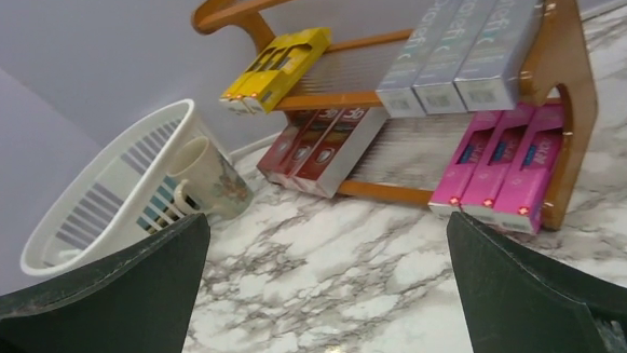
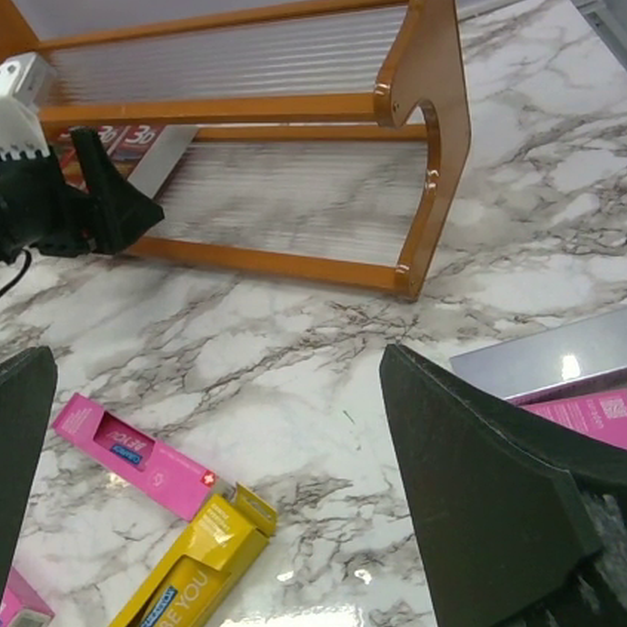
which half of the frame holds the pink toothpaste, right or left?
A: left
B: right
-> A
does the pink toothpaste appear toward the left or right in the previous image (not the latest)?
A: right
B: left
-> A
